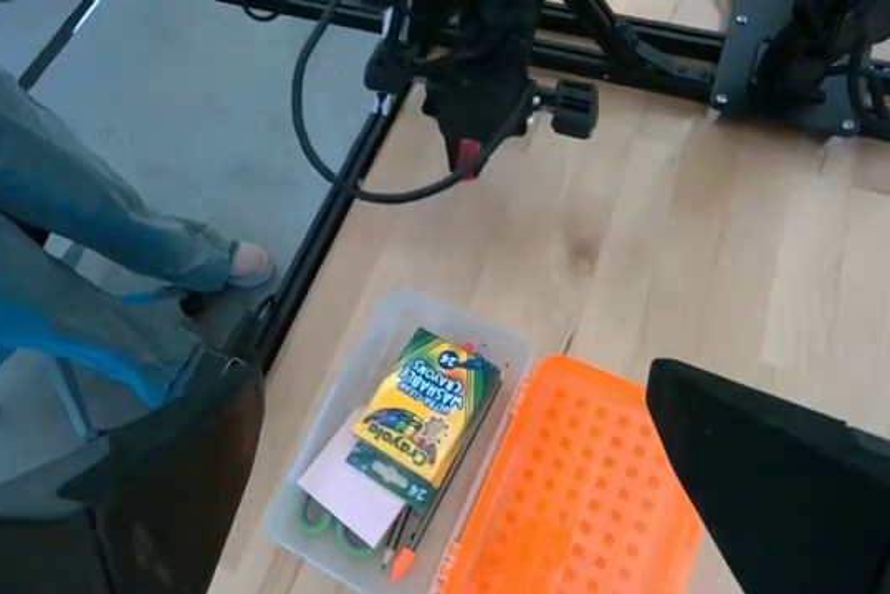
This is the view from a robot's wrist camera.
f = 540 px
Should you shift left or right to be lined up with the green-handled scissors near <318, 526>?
Left
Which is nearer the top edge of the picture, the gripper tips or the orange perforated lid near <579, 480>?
The gripper tips
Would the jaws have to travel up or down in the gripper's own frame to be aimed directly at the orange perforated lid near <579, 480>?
Down
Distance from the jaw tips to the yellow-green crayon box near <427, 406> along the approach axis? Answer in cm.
~24.8 centimeters
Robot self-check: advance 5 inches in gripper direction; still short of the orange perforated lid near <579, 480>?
Yes
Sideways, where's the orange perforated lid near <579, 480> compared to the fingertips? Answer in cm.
11.5 centimeters to the right
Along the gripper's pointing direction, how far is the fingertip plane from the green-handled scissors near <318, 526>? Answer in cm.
~22.2 centimeters
